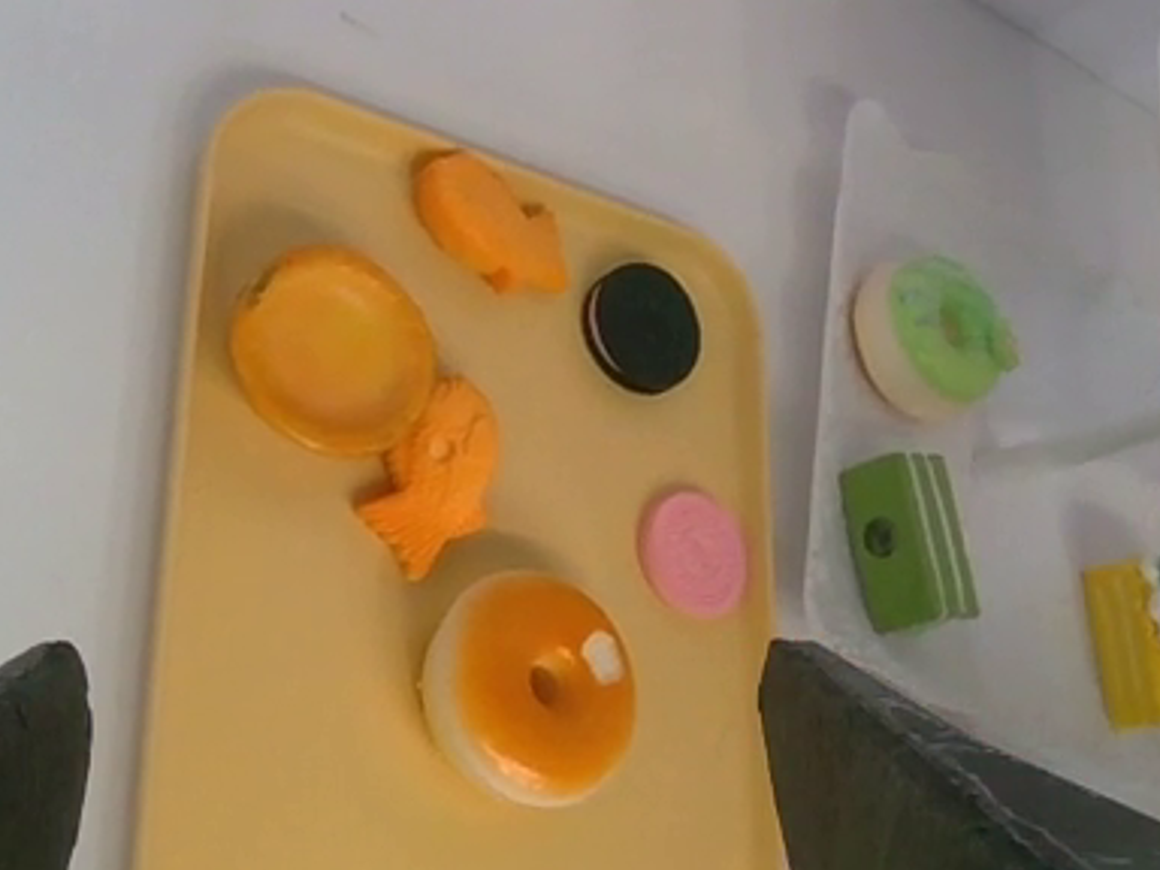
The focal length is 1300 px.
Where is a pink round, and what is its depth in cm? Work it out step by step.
Pixel: (693, 551)
Edges: (691, 490), (691, 614)
Span in the image = 614 - 490 = 124 px
Physical span ≈ 4.4 cm
Depth = focal length · physical span / span in the image = 1300 · 4.4 / 124 = 46.1 cm
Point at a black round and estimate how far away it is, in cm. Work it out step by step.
Pixel: (641, 324)
Edges: (613, 271), (671, 387)
Span in the image = √((671 - 613)² + (387 - 271)²) = 130 px
Physical span ≈ 4.6 cm
Depth = focal length · physical span / span in the image = 1300 · 4.6 / 130 = 46.0 cm
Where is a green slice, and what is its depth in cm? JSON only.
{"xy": [907, 539], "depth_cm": 48.4}
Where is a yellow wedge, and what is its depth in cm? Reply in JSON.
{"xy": [1137, 641], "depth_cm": 55.1}
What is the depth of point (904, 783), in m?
0.105
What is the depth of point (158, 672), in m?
0.346
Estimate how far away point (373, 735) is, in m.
0.377
